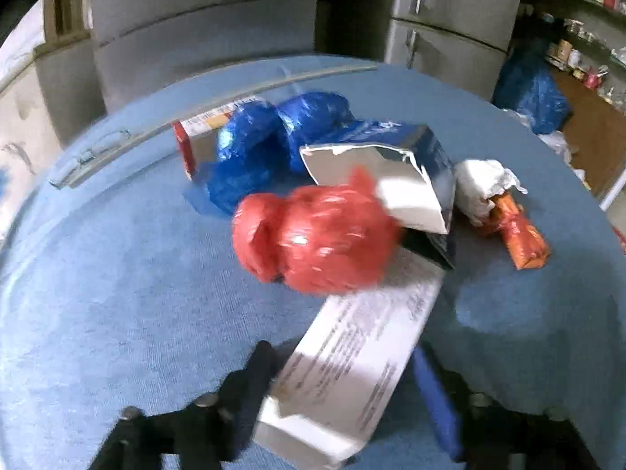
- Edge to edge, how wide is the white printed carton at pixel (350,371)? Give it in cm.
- about 4.4 centimeters
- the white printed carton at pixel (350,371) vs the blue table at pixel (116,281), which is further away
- the blue table
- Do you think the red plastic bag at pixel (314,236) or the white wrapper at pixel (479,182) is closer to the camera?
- the red plastic bag
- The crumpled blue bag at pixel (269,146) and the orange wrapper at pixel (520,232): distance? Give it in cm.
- about 17.8 centimeters
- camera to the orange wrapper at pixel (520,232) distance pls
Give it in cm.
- about 15.8 centimeters
